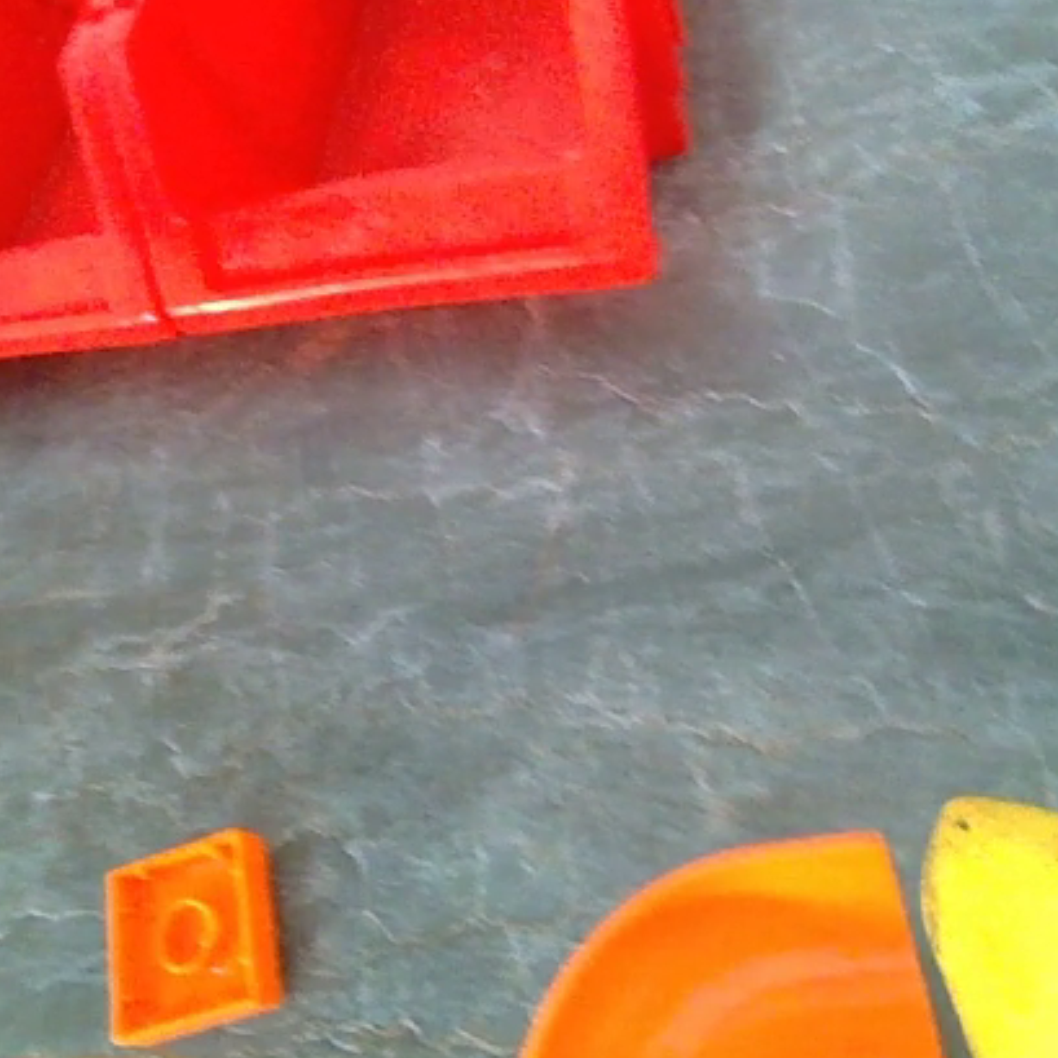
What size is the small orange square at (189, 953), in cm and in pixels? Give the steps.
Actual span ≈ 3.3 cm
Edge pixels: (180, 848), (197, 1031)
Span in pixels = √((197 − 180)² + (1031 − 848)²) = 184 px
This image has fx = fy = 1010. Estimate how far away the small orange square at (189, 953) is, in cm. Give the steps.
Depth = focal length × actual span ÷ span in pixels = 1010 × 3.3 ÷ 184 = 18.1 cm
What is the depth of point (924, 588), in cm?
17.8
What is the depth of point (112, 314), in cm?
25.8
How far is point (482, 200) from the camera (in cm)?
21.0
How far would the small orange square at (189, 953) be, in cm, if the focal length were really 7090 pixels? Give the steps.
Depth = focal length × actual span ÷ span in pixels = 7090 × 3.3 ÷ 184 = 127.2 cm
